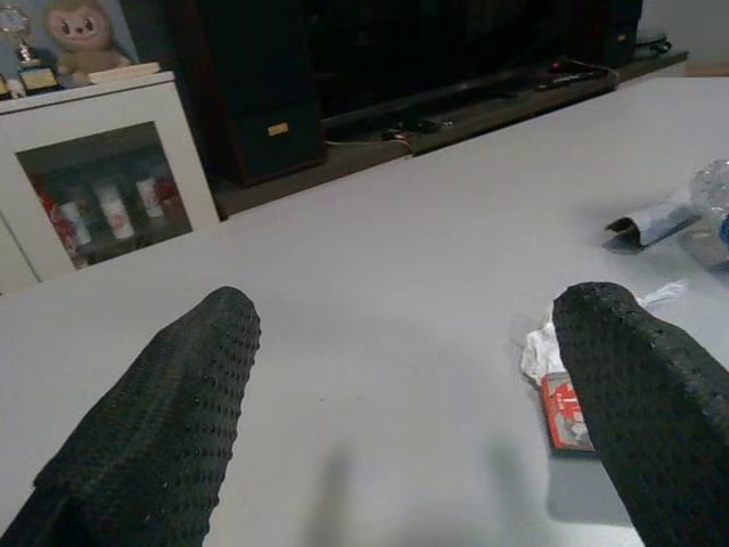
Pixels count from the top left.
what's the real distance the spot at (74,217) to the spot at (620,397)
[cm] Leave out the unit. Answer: 102.1
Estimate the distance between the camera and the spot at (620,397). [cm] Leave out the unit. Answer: 7.5
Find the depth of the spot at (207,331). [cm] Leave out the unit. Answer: 7.7
